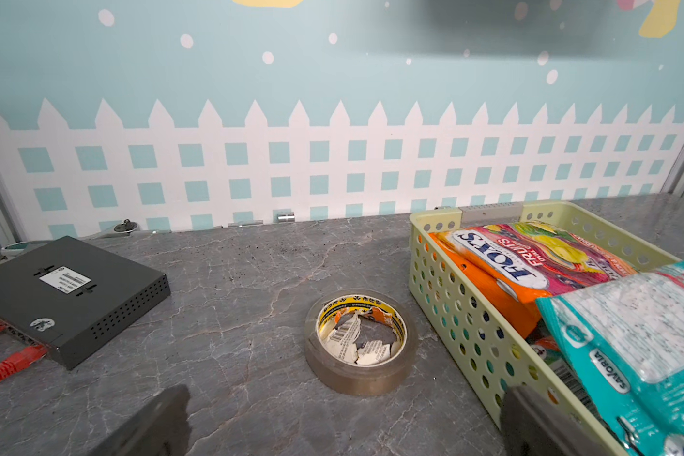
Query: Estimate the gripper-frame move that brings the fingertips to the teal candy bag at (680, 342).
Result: Right 0.180 m, then down 0.043 m, then forward 0.064 m
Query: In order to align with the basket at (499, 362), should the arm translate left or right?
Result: right
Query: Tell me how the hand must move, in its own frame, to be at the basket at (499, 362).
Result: Right 0.109 m, then down 0.093 m, then forward 0.096 m
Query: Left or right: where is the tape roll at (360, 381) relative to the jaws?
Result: right
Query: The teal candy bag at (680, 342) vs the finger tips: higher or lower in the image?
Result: Higher
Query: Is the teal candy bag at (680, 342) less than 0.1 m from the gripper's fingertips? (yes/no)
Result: No
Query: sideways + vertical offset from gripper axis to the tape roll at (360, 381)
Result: Right 0.015 m, then down 0.123 m
